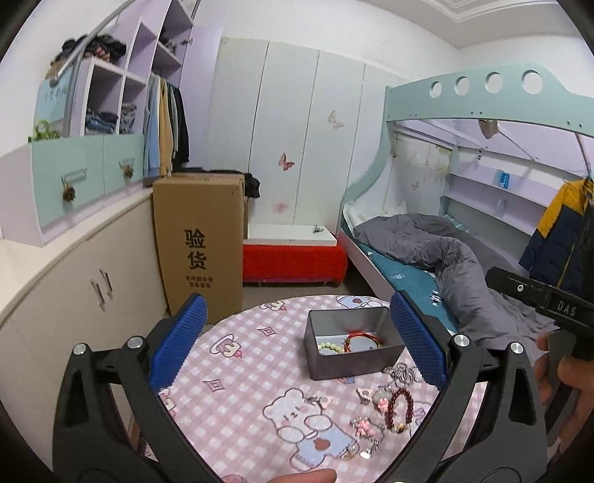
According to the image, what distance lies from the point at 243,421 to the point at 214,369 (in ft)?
0.32

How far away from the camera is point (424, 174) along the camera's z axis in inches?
75.29

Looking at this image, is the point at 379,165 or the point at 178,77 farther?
the point at 379,165

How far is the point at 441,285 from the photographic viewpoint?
40.74 inches

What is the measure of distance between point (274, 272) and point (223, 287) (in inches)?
18.80

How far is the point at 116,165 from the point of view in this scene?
0.71 meters

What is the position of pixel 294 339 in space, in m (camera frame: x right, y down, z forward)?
(-0.007, 0.189, 0.366)

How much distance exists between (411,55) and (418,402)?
7.996 ft

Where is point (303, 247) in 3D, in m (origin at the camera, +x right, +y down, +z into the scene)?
(0.030, 0.123, 1.559)

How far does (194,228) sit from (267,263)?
2.095 ft

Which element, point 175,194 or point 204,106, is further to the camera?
point 204,106

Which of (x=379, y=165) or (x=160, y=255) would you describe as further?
(x=379, y=165)

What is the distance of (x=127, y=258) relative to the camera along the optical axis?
2.403ft

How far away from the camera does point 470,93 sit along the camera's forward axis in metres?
0.77

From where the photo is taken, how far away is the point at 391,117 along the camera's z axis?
156.9 cm

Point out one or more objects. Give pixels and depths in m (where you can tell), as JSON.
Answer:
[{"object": "pink checked cloth", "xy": [238, 372], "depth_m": 0.284}, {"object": "tall cardboard box", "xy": [202, 237], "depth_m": 1.035}, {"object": "red bench", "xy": [293, 256], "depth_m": 1.555}, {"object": "grey metal tin", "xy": [353, 359], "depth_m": 0.275}, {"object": "dark red bead bracelet", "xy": [403, 408]}]

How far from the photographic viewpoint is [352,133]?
1.68 metres

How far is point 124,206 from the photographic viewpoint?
721 millimetres
